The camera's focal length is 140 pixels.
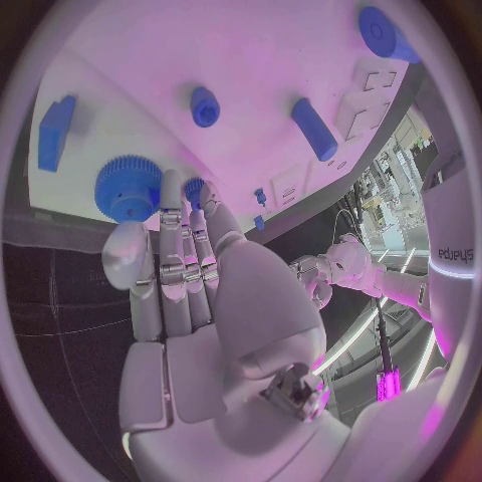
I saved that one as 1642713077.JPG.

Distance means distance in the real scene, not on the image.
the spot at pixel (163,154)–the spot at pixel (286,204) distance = 249 mm
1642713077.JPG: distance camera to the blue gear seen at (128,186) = 74 mm
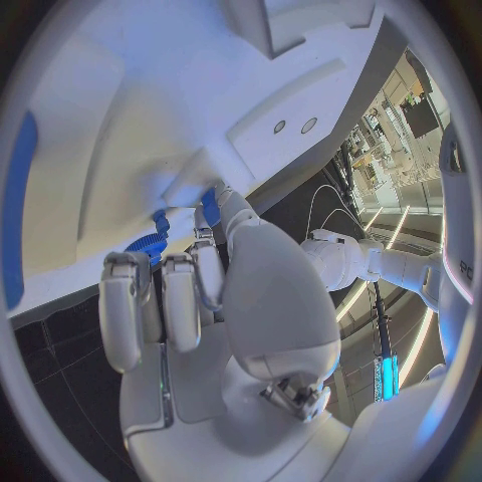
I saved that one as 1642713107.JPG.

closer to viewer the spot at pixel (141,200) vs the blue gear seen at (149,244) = the spot at pixel (141,200)
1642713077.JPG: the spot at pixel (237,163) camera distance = 118 mm
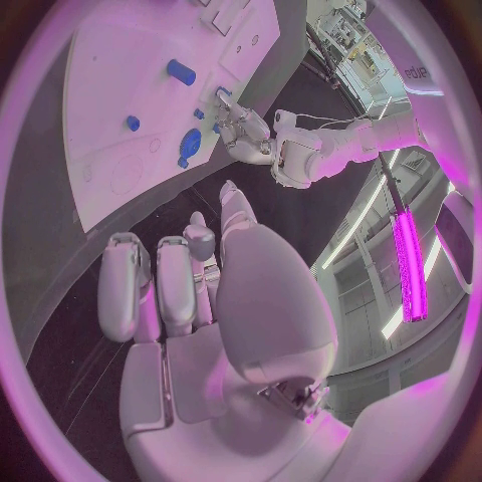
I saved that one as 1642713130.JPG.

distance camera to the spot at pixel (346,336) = 1836 mm
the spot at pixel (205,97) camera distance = 195 mm
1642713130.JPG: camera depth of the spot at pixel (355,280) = 1960 mm
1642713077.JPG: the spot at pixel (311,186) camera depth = 244 mm
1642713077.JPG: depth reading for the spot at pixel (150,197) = 94 mm
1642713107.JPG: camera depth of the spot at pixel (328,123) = 139 mm
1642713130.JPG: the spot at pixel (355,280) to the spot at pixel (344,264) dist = 360 mm
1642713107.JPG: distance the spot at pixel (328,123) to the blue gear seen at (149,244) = 270 mm
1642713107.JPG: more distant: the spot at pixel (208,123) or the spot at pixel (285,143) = the spot at pixel (285,143)
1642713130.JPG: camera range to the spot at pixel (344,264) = 2105 mm
